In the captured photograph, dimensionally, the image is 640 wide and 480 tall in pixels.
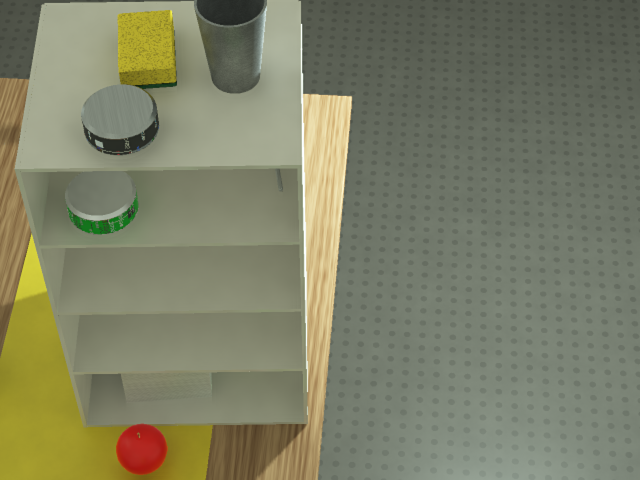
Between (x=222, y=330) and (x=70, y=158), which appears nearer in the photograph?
(x=70, y=158)

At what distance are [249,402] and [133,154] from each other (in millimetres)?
558

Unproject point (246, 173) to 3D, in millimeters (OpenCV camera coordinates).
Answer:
(-91, -83, 1709)

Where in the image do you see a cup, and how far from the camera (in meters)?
[234, 42], 1.529 meters

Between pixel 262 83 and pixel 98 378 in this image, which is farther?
pixel 98 378

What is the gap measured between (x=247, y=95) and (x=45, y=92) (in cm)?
23.6

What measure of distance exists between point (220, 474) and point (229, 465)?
0.02 metres

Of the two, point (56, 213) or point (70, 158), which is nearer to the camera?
point (70, 158)

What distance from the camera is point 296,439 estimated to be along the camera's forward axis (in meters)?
1.95

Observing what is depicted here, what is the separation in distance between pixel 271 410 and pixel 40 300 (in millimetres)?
411

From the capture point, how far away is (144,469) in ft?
6.16

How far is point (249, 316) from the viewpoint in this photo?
6.263ft

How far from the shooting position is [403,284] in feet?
9.93

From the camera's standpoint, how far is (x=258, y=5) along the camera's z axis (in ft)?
5.12

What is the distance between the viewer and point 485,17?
356.5 cm

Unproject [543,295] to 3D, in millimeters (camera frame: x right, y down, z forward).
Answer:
(488, 121, 3005)

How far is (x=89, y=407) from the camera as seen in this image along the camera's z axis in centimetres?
197.8

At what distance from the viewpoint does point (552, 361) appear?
289.7 centimetres
